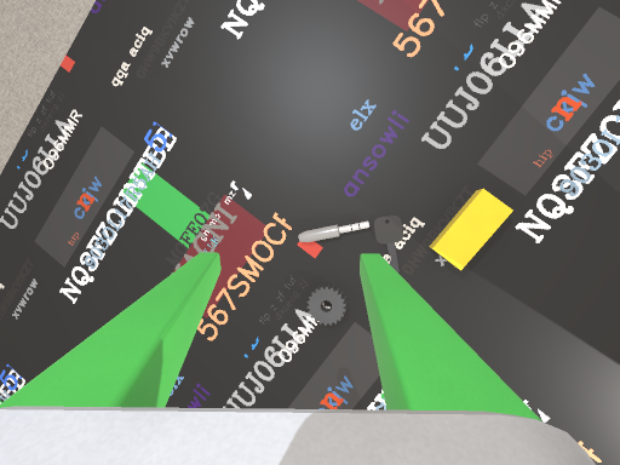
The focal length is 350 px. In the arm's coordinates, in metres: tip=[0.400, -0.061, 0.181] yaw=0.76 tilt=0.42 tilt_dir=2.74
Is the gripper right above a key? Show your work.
Key: pixel (389, 235)
Spot straight below the gripper: (339, 237)
Error right in the picture ≈ 0.048 m
Error up in the picture ≈ 0.003 m
Picture right, in the arm's axes = (cos(yaw), sin(yaw)) = (cos(0.76), sin(0.76)) = (0.725, 0.689)
Picture up, in the arm's axes = (-sin(yaw), cos(yaw)) = (-0.689, 0.725)
Move = error right · picture right + error up · picture up = 0.048 · (0.725, 0.689) + 0.003 · (-0.689, 0.725) = (0.033, 0.035) m
New position = tip + move = (0.400, -0.061) + (0.033, 0.035) = (0.433, -0.026) m
Distance to move = √(0.033² + 0.035²) = 0.048 m
Lined up (within 0.02 m)? 0.048 ≥ 0.02, so no
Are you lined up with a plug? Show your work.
Plug: pixel (329, 231)
Spot straight below the gripper: (339, 237)
Error right in the picture ≈ -0.008 m
Error up in the picture ≈ 0.006 m
Picture right, in the arm's axes = (cos(yaw), sin(yaw)) = (cos(0.76), sin(0.76)) = (0.725, 0.689)
Picture up, in the arm's axes = (-sin(yaw), cos(yaw)) = (-0.689, 0.725)
Move = error right · picture right + error up · picture up = -0.008 · (0.725, 0.689) + 0.006 · (-0.689, 0.725) = (-0.010, -0.001) m
New position = tip + move = (0.400, -0.061) + (-0.010, -0.001) = (0.390, -0.062) m
Distance to move = √((-0.010)² + (-0.001)²) = 0.010 m
Lined up (within 0.02 m)? 0.010 < 0.02, so yes
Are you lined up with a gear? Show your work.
Gear: pixel (326, 313)
Spot straight below the gripper: (339, 237)
Error right in the picture ≈ -0.010 m
Error up in the picture ≈ -0.072 m
Picture right, in the arm's axes = (cos(yaw), sin(yaw)) = (cos(0.76), sin(0.76)) = (0.725, 0.689)
Picture up, in the arm's axes = (-sin(yaw), cos(yaw)) = (-0.689, 0.725)
Move = error right · picture right + error up · picture up = -0.010 · (0.725, 0.689) + (-0.072) · (-0.689, 0.725) = (0.042, -0.059) m
New position = tip + move = (0.400, -0.061) + (0.042, -0.059) = (0.442, -0.120) m
Distance to move = √(0.042² + (-0.059)²) = 0.072 m
Lined up (within 0.02 m)? 0.072 ≥ 0.02, so no
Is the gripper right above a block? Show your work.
Block: pixel (470, 228)
Spot straight below the gripper: (339, 237)
Error right in the picture ≈ 0.116 m
Error up in the picture ≈ 0.010 m
Picture right, in the arm's axes = (cos(yaw), sin(yaw)) = (cos(0.76), sin(0.76)) = (0.725, 0.689)
Picture up, in the arm's axes = (-sin(yaw), cos(yaw)) = (-0.689, 0.725)
Move = error right · picture right + error up · picture up = 0.116 · (0.725, 0.689) + 0.010 · (-0.689, 0.725) = (0.077, 0.087) m
New position = tip + move = (0.400, -0.061) + (0.077, 0.087) = (0.477, 0.026) m
Distance to move = √(0.077² + 0.087²) = 0.116 m
Lined up (within 0.02 m)? 0.116 ≥ 0.02, so no
